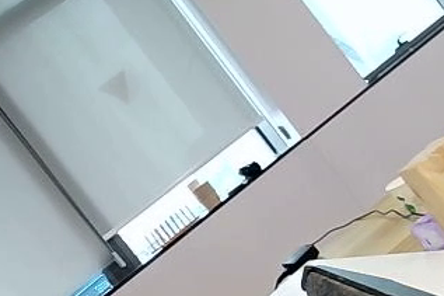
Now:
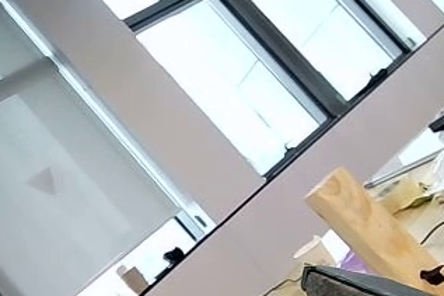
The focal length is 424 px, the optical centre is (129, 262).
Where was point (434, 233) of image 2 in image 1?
out of view
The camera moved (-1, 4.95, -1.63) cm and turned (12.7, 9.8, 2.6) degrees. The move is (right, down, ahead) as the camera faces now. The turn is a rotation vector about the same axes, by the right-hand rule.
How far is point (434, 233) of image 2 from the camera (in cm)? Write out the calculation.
In image 1: out of view, so can't triangulate
Estimated depth ≈ 75.0 cm
